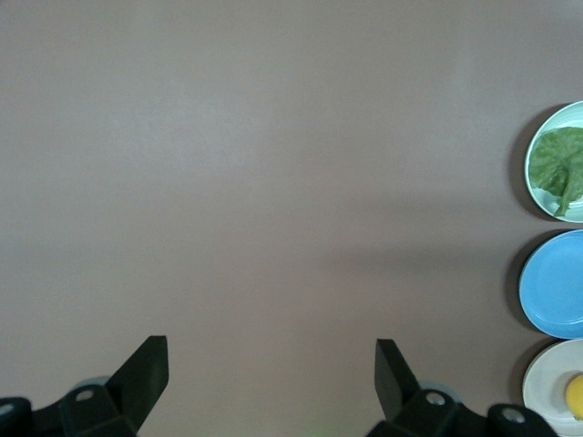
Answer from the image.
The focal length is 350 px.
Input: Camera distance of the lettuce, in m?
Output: 0.575
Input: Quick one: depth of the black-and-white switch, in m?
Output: not visible
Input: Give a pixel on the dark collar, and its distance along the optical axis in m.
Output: can't see any dark collar
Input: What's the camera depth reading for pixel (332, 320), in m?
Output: 0.655
